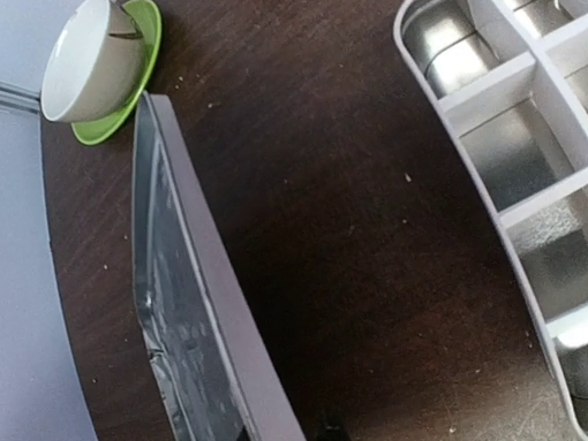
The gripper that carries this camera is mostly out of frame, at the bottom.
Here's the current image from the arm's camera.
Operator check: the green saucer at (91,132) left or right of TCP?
Hmm, left.

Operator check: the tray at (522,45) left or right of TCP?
Hmm, right.

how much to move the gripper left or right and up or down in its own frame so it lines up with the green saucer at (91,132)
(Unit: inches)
It's 7.5 inches to the left and 1.2 inches up.

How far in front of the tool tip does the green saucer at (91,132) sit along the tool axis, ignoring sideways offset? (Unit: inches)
10.7 inches more.

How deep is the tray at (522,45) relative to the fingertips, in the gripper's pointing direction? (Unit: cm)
7.0 centimetres from the fingertips.

